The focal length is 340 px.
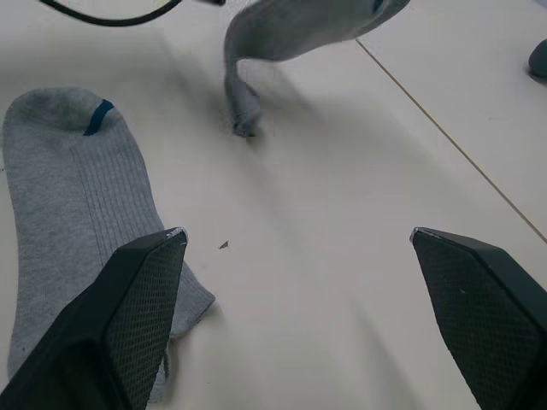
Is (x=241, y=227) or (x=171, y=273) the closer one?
(x=171, y=273)

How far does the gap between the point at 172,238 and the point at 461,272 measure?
73mm

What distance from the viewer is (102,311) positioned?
60 millimetres

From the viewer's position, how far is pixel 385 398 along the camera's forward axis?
0.551 feet

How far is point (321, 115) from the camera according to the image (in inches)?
11.27

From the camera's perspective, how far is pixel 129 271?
2.72 inches

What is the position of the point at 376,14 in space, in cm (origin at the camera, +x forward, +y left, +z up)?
(21.0, -6.7, 12.3)

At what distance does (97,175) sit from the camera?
0.694 ft

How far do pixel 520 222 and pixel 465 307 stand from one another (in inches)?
8.77

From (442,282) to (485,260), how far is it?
0.02 metres

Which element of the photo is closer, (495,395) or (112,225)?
(495,395)

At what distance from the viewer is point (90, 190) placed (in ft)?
0.67

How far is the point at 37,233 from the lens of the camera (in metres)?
0.18

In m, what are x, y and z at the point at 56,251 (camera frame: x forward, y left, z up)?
(0.178, 0.115, -0.024)

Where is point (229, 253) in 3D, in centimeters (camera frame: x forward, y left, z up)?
(20.2, 2.5, -2.8)

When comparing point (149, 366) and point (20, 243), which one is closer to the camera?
point (149, 366)

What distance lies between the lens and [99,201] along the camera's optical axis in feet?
0.65

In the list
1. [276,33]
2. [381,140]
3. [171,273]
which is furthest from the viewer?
[381,140]

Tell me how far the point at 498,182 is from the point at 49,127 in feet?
1.11

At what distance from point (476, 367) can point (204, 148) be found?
21.4 cm

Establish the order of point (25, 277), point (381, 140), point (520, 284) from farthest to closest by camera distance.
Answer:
point (381, 140) > point (25, 277) > point (520, 284)

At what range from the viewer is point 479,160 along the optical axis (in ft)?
0.91

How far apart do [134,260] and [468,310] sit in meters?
0.07
